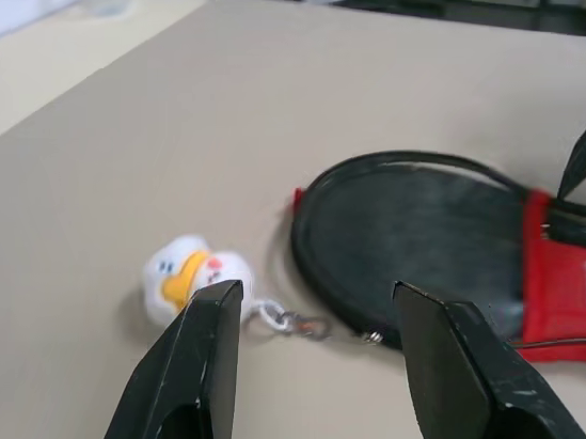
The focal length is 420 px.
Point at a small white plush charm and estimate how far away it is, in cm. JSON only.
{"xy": [185, 266], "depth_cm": 20.8}
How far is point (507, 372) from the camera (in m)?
0.065
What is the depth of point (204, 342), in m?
0.069
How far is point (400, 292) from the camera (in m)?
0.102
